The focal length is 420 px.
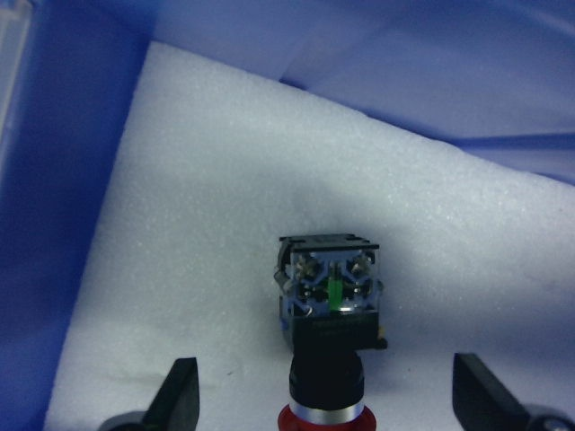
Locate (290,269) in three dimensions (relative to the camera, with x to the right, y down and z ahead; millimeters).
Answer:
(-2, 22, 164)

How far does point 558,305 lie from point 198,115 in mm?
204

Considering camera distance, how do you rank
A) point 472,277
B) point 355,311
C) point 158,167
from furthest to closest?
1. point 472,277
2. point 158,167
3. point 355,311

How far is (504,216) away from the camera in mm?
206

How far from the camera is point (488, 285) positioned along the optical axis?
213 mm

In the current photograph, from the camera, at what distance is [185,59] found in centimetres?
17.5

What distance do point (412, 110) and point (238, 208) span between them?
0.281 ft

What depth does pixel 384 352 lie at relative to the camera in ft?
0.702

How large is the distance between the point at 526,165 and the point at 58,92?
191 mm

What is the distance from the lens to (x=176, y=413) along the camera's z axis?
11.7 cm

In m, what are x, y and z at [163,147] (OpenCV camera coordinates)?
(-0.056, -0.029, 0.179)

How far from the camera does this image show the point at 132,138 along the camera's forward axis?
0.585 feet

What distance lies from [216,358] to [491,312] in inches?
5.60

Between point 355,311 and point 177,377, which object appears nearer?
point 177,377

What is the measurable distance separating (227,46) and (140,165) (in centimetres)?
6.4

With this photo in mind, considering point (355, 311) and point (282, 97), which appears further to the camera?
point (282, 97)

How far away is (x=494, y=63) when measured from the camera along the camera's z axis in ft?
0.339

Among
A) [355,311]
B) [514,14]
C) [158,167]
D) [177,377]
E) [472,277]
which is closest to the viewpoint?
[514,14]

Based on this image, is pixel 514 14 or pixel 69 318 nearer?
pixel 514 14

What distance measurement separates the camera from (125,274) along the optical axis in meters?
0.187

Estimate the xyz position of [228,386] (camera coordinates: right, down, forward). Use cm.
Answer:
(-3.3, 8.5, 20.9)

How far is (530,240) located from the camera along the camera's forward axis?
0.688 feet

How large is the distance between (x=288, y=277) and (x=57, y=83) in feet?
0.347
